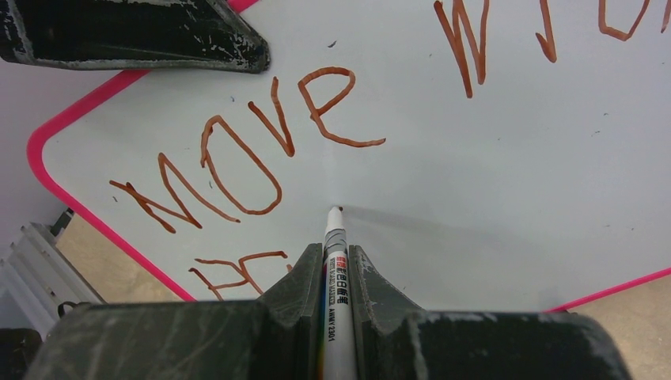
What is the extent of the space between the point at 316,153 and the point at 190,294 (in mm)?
132

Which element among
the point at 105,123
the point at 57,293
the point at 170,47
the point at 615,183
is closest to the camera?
the point at 170,47

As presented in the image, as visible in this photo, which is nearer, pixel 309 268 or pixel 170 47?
pixel 309 268

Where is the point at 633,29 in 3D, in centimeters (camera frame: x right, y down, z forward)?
(12.9, -7.3, 15.0)

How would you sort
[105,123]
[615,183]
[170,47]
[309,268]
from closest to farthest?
[309,268]
[170,47]
[105,123]
[615,183]

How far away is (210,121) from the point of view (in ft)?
0.534

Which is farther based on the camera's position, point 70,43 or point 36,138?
point 36,138

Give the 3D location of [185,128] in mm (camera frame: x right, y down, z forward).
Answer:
(-75, -32, 164)

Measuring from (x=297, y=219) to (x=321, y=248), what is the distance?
6.5 centimetres

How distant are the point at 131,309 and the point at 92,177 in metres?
0.177

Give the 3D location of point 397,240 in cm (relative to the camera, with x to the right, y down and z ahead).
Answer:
(3.4, 2.8, 21.0)

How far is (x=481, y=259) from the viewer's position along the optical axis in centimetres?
22.3

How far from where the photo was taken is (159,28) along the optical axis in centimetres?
12.9

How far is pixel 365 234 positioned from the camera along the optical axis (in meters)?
0.206

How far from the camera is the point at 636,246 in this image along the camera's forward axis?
22.4cm

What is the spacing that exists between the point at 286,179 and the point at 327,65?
62mm

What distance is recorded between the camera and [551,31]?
0.488ft

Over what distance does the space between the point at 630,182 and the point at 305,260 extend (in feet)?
0.642

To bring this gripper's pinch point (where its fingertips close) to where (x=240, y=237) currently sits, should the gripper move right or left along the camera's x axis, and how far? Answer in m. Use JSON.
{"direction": "left", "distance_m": 0.057}

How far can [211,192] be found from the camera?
18.4 centimetres

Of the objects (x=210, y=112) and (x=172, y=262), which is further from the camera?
(x=172, y=262)

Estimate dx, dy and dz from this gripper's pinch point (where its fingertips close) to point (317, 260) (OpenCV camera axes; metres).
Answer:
(-0.006, -0.004, -0.031)

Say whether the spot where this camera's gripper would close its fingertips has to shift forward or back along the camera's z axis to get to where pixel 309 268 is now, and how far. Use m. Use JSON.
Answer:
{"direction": "back", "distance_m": 0.039}

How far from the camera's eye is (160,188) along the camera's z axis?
18.0cm

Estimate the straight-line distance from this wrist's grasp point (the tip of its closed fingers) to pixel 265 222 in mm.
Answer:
65

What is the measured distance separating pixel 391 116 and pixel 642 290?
25.2 centimetres

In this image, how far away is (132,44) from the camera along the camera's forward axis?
5.07 inches
